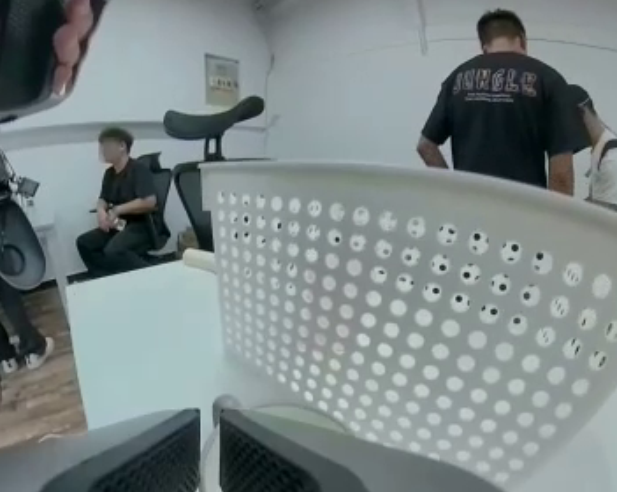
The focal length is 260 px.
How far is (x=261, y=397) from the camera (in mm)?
255

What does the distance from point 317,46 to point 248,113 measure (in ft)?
8.575

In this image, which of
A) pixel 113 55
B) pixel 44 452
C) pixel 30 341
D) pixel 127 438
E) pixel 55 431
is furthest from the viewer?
pixel 113 55

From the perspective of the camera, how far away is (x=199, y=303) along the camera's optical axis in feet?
1.385

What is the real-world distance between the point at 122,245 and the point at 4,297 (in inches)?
34.58

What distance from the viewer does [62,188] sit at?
66.18 inches

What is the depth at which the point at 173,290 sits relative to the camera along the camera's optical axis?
44.9cm

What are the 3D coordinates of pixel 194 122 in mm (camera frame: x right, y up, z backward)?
(-359, 436, -815)

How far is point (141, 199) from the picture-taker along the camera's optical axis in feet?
5.282

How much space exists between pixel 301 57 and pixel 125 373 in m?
3.521

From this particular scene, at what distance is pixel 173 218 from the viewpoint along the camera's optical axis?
2.748 metres

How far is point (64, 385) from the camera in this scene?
2.883ft

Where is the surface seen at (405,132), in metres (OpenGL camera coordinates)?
(0.914, 1.018, -2.480)

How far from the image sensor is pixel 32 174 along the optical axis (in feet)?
4.724

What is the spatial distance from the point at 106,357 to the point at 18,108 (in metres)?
0.303

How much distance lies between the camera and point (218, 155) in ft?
2.951

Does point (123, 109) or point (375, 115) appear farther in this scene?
point (375, 115)

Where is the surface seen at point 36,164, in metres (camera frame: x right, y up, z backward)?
(-2.208, 0.814, -1.448)

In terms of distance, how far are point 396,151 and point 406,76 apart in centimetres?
68.8

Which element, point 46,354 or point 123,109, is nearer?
point 46,354

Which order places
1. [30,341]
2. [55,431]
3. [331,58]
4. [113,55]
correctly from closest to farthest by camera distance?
[55,431]
[30,341]
[113,55]
[331,58]

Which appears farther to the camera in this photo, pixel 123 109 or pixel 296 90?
pixel 296 90

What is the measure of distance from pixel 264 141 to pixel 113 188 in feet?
7.300
